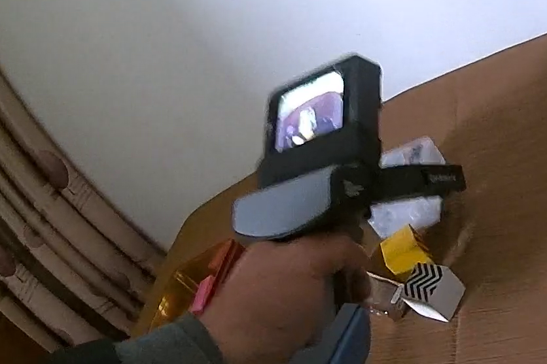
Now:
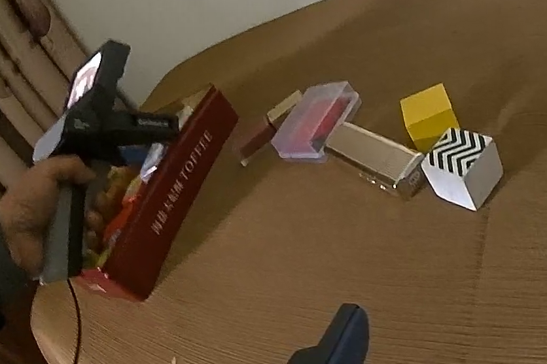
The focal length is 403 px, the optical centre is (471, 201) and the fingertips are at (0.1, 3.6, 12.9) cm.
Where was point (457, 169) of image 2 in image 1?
[424, 297]
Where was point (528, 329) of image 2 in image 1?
out of view
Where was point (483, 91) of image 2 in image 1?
[445, 220]
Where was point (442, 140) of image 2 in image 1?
[412, 274]
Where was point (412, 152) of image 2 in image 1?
[396, 283]
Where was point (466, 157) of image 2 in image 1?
[430, 285]
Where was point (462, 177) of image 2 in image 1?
[428, 302]
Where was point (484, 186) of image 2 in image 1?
[450, 303]
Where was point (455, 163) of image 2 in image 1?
[422, 291]
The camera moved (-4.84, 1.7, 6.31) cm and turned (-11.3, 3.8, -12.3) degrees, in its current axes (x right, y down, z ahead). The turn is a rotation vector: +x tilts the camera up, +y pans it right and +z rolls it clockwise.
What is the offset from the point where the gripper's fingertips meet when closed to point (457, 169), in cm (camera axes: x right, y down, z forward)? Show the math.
In image 1: (424, 297)
Lens distortion: small
Without the rotation = (424, 297) rotated by (11.3, -3.8, 12.3) degrees = (387, 202)
Disparity in x = 387 - 457 = -70 px
Pixels from centre = 387 - 471 = -84 px
Depth = (focal length * move right - pixels from centre * move ahead) / disparity = (403 * (-4.84) - (-84) * 6.31) / (-70) = (-1950.52 - (-530.04)) / (-70) = -1420.48 / (-70) = 20.3 cm
Right of the camera = (x - centre x) * depth / focal length = (457 - 471) * 20.3 / 403 = -0.7 cm
Down from the camera = (y - centre y) * depth / focal length = (169 - 201) * 20.3 / 403 = -1.6 cm
Offset = (right, down, depth) - fingertips = (-0.7, -1.6, 20.3) - (0.1, 3.6, 12.9) = (-0.8, -5.2, 7.4) cm
Between the fingers? no
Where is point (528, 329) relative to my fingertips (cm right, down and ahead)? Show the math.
In image 1: out of view, so can't triangulate
Depth by eye ≈ 17.1 cm
Right of the camera ≈ 2.5 cm
Down from the camera ≈ 5.7 cm
Offset = (right, down, depth) - fingertips = (2.5, 5.7, 17.1) - (0.1, 3.6, 12.9) = (2.4, 2.1, 4.2) cm
Between the fingers? no
